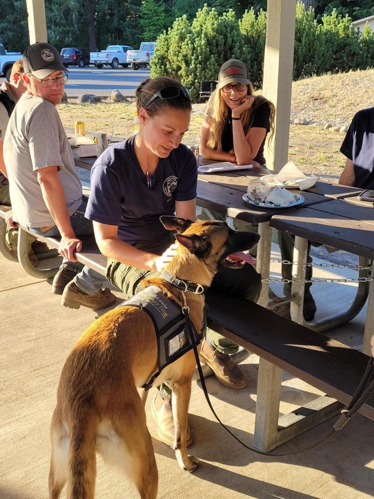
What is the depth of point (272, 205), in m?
2.893
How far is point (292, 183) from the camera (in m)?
3.260
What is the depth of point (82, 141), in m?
4.605
